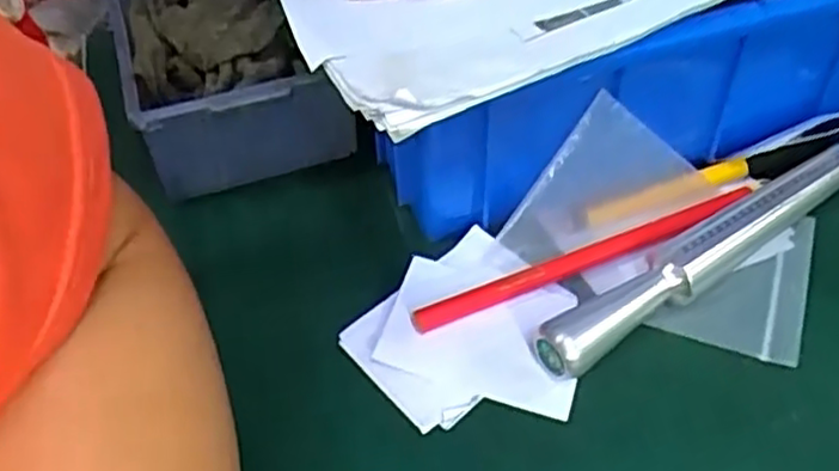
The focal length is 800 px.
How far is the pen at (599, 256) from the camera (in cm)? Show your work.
Opposite edges: (412, 324), (751, 191)
True size across the line of sight ≈ 14.4 cm
Size in the image = √((751 - 412)² + (324 - 191)²) = 364 px
Depth = focal length · true size / size in the image = 800 · 14.4 / 364 = 31.6 cm
